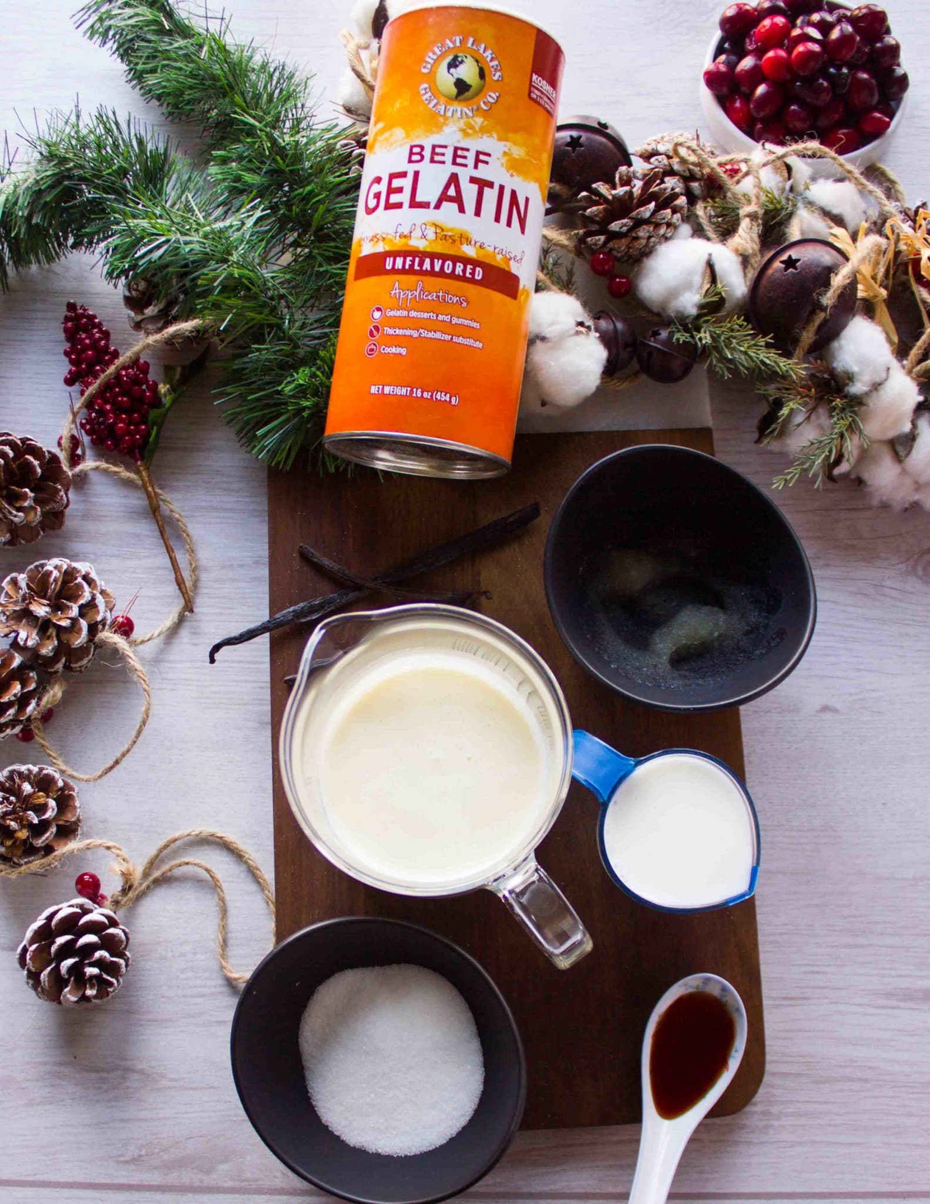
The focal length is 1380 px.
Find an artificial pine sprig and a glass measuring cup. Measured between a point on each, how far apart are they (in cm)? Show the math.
Artificial pine sprig: pixel (733, 342), depth ~ 57.6 cm
Glass measuring cup: pixel (507, 675), depth ~ 56.9 cm
Gap across the image ~ 16.8 cm
Depth gap = 57.6 - 56.9 = 0.7 cm
Total distance = sqrt(gap across the image**2 + depth gap**2) = sqrt(16.8**2 + 0.7**2) = 16.8 cm
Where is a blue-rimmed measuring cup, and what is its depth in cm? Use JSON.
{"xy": [670, 825], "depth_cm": 57.4}
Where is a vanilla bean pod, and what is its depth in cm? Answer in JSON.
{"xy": [390, 577], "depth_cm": 59.8}
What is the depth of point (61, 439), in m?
0.620
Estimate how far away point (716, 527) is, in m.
0.598
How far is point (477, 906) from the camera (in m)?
0.592
